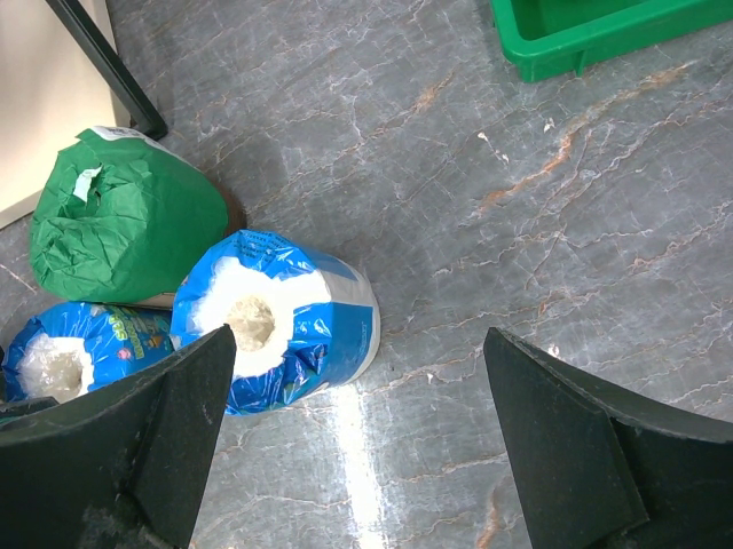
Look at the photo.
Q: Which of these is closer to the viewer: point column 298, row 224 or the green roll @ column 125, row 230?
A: the green roll @ column 125, row 230
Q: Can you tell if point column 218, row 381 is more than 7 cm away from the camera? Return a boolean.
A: true
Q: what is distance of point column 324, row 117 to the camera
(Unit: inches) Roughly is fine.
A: 15 in
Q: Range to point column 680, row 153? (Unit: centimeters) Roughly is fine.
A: 30 cm
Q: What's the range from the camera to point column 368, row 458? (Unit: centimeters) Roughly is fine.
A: 34 cm
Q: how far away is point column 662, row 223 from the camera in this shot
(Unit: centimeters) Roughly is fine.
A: 30 cm
